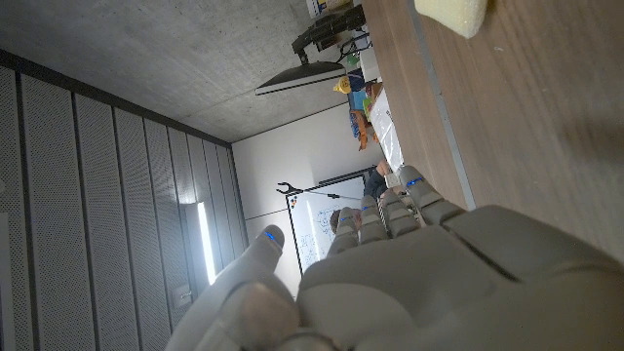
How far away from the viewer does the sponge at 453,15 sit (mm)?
150 mm.
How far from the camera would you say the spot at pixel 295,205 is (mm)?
2153 mm.
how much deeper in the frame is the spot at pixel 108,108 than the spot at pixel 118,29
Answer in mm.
345 mm.
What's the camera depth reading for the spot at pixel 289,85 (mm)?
864 mm.
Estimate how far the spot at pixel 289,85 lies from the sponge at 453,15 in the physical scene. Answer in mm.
785 mm.
